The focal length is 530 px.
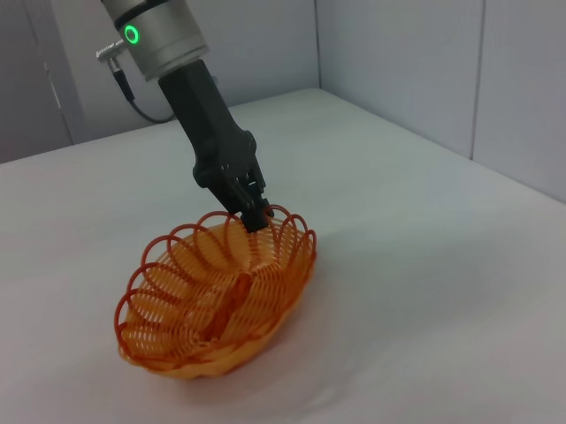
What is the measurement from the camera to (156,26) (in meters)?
0.368

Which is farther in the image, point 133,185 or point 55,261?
point 133,185

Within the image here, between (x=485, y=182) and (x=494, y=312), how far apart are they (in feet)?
0.698

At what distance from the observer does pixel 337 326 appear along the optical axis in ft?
1.312

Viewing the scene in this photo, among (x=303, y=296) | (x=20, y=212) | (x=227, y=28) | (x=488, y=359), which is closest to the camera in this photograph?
(x=488, y=359)

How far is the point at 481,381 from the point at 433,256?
140 millimetres

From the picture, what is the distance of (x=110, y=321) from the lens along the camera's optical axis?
43.4cm

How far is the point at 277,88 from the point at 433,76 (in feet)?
1.135

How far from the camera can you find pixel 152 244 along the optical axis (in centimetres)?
49.5

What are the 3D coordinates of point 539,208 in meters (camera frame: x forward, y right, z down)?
(0.513, 0.238, -0.004)

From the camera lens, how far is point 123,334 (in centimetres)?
37.6

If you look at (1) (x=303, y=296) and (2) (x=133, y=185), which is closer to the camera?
(1) (x=303, y=296)

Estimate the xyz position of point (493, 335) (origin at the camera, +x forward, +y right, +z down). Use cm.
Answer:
(37.6, 14.2, 8.5)

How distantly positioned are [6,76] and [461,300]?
1.080 metres

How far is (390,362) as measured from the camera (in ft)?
1.192

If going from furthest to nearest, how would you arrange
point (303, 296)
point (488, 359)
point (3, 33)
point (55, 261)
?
point (3, 33), point (55, 261), point (303, 296), point (488, 359)

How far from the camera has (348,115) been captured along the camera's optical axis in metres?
0.799

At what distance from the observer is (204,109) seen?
38.7cm

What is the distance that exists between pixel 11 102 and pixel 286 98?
64.6cm

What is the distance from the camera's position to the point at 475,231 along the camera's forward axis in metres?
0.491

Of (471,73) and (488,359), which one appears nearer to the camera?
(488,359)

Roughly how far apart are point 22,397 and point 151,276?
12.1cm

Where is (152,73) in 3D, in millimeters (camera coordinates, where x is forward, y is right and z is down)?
(382, -97, -99)
